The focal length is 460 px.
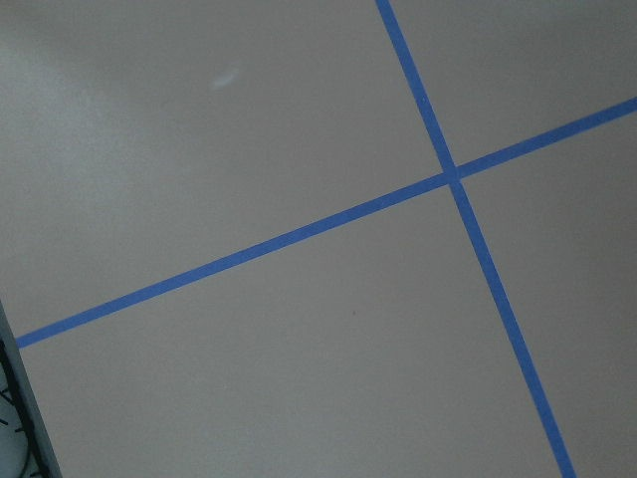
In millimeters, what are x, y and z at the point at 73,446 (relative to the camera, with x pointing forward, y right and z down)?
(401, -214, 179)

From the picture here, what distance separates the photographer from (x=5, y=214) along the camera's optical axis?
407 millimetres

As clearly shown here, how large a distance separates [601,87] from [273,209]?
0.896 ft

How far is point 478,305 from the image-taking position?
365mm

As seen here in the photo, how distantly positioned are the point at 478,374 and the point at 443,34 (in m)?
0.271

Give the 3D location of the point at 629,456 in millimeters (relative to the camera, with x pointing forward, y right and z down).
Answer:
(354, 240, 167)

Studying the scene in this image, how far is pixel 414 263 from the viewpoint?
1.214ft

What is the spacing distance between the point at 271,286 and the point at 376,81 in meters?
0.188

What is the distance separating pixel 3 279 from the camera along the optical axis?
1.335ft

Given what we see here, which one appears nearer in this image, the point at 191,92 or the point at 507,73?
the point at 507,73

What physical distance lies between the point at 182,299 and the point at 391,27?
0.281 metres

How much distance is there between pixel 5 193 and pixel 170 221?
15.4 centimetres

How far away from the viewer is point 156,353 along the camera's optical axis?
1.288ft

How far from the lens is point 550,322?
36.0 centimetres

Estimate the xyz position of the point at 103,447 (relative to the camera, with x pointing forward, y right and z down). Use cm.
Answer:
(39.8, -18.6, 17.8)

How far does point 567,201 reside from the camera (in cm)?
35.8

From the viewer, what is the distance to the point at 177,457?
391 millimetres

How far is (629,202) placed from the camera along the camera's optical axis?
353 millimetres

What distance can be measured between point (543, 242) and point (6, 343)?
1.517ft
